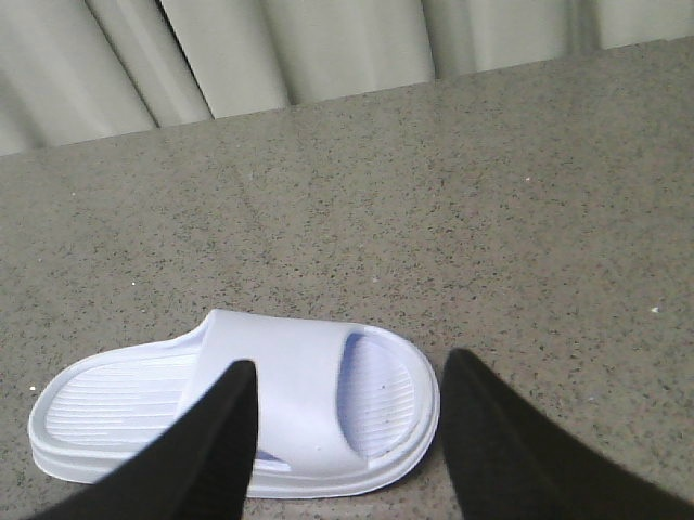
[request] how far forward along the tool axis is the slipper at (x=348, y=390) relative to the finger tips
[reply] Approx. 138 mm
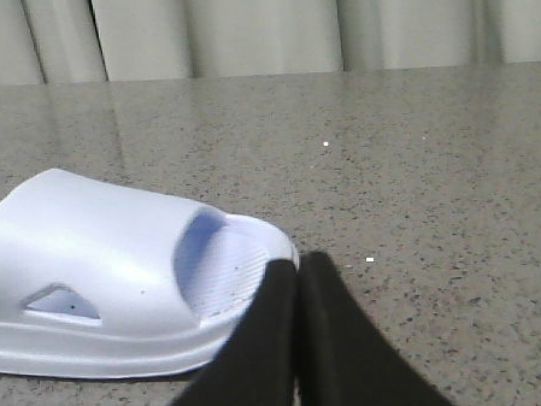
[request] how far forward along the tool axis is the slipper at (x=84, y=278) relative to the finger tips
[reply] Approx. 96 mm
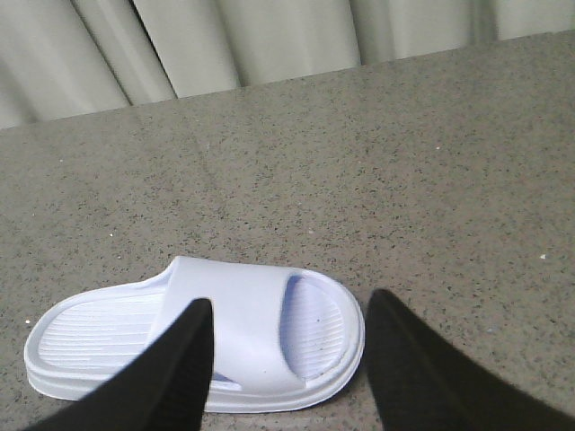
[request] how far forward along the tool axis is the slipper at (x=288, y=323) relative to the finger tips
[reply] Approx. 138 mm
